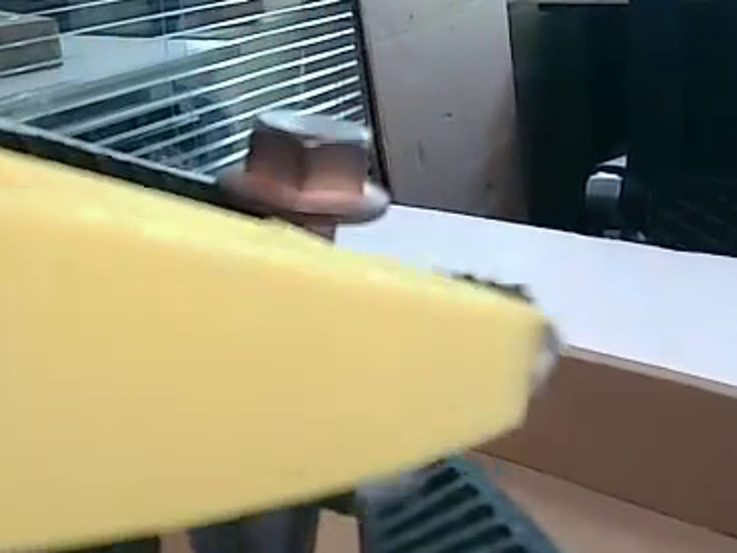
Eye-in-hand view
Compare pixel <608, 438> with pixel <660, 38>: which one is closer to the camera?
pixel <608, 438>
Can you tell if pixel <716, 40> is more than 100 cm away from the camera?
nope
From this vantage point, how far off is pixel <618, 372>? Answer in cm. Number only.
27.6
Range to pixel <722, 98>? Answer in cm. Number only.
67.5
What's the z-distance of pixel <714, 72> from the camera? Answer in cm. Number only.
67.3
